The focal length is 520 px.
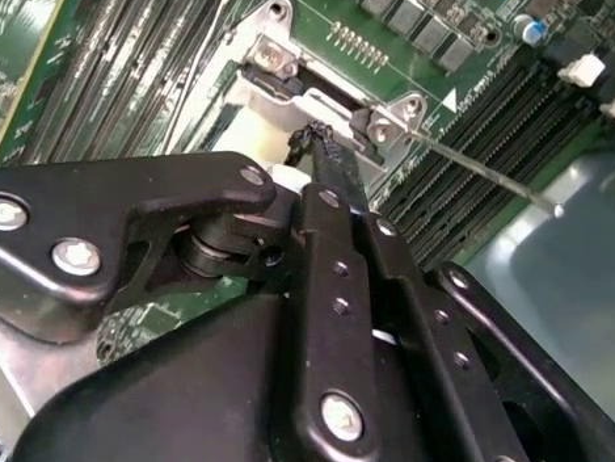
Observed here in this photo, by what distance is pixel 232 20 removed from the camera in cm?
16.0

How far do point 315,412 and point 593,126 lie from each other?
6.62 inches

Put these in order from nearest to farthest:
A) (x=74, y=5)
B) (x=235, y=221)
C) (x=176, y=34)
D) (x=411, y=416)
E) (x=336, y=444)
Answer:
(x=336, y=444) < (x=411, y=416) < (x=235, y=221) < (x=74, y=5) < (x=176, y=34)

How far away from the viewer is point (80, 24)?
0.15m

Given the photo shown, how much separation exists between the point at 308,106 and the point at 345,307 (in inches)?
3.94

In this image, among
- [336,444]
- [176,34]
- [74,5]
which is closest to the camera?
[336,444]

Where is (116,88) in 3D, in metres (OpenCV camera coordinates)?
(-0.064, -0.048, 0.169)

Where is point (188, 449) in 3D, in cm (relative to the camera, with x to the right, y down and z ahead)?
(-1.4, 2.5, 6.0)

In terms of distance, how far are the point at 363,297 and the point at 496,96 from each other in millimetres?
113

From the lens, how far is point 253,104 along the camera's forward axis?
169 millimetres

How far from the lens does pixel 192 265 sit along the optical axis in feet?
0.37

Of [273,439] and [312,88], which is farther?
[312,88]

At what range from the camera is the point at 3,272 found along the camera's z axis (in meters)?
0.07

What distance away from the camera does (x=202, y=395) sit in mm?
68

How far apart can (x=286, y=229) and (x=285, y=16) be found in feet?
0.26

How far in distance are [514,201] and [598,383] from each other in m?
0.07

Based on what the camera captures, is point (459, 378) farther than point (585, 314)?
No

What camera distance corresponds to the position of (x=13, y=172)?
7.7 centimetres

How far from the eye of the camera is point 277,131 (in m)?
0.17

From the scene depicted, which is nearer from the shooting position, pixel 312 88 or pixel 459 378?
pixel 459 378

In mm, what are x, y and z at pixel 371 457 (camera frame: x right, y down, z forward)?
(8, 27, 64)

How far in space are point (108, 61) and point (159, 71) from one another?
0.054 feet

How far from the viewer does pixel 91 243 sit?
7.4 cm
